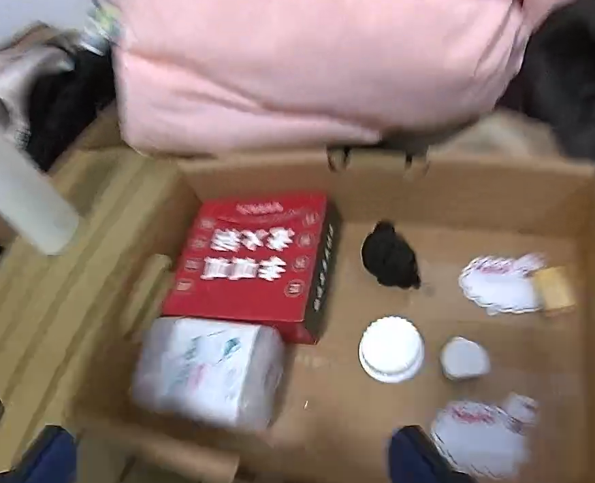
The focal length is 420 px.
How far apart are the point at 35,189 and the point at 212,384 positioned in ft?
0.979

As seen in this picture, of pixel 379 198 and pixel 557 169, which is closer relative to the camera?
pixel 557 169

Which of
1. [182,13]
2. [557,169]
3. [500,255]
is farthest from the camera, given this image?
[182,13]

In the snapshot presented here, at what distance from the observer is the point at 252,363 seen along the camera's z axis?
23.3 cm

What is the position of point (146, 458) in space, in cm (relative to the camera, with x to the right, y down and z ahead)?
(-10.4, 15.1, 25.0)

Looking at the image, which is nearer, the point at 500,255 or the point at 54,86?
the point at 500,255

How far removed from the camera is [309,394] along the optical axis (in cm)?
25.1

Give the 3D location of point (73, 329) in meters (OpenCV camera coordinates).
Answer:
(-0.208, 0.078, 0.343)

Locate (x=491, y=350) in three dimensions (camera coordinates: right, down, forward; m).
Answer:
(0.124, 0.063, 0.239)

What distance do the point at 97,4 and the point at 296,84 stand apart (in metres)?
0.881

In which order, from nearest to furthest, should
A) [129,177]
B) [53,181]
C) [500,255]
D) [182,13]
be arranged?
[500,255], [182,13], [129,177], [53,181]

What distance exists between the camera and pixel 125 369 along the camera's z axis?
0.851ft

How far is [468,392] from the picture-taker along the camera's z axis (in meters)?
0.226

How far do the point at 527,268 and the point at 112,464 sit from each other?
1.086 feet

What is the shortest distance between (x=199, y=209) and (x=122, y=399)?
0.539 feet

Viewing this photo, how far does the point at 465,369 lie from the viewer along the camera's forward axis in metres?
0.226

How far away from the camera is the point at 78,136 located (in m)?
0.574

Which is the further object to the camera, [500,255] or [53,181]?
[53,181]

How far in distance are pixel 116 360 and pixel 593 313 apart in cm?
31.9

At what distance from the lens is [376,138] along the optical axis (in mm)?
362

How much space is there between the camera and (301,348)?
10.71 inches

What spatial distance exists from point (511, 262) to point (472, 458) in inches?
5.38

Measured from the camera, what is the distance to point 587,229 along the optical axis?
0.238 meters
